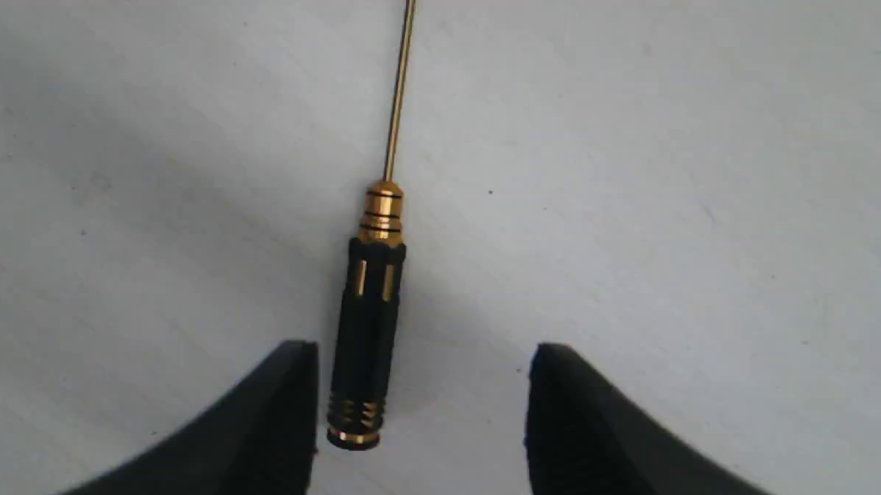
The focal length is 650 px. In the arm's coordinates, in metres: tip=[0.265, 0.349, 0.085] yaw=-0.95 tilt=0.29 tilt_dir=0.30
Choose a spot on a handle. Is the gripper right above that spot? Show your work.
Handle: at (369, 329)
Going straight down, the gripper lands at: (393, 300)
Gap right in the image: about -0.007 m
Gap up in the image: about -0.008 m
Image right, in the arm's axes = (cos(yaw), sin(yaw)) = (cos(-0.95), sin(-0.95)) = (0.582, -0.813)
Image up, in the arm's axes = (-sin(yaw), cos(yaw)) = (0.813, 0.582)
Move = gap right * image right + gap up * image up = -0.007 * (0.582, -0.813) + (-0.008) * (0.813, 0.582) = (-0.011, 0.001) m
Target = tip + move = (0.265, 0.349) + (-0.011, 0.001) = (0.254, 0.350) m
Distance to move = sqrt((-0.011)^2 + 0.001^2) = 0.011 m
Lined up (within 0.02 m)? 0.011 < 0.02, so yes
